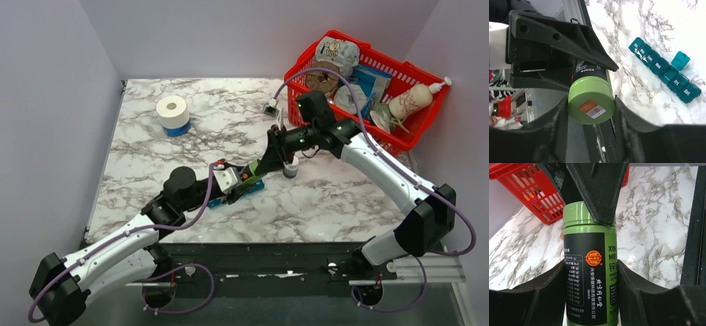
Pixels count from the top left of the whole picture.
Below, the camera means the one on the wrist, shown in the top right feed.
the teal pill organiser @ (x=662, y=66) along-axis offset from fingertips (inches)	5.8
the teal pill organiser @ (x=662, y=66) horizontal side vs hand	right
